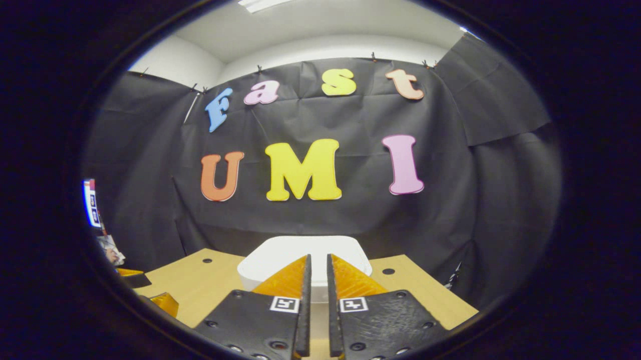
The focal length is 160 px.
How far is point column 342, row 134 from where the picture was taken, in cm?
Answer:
Around 72.3 centimetres.
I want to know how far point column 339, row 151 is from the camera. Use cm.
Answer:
71.7 centimetres from the camera.
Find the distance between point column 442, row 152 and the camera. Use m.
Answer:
Looks like 0.611 metres.
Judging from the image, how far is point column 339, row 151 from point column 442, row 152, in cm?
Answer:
It's about 53.2 centimetres.
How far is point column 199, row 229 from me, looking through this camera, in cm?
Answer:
Estimated at 74.7 centimetres.
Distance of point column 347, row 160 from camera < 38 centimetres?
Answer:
nope
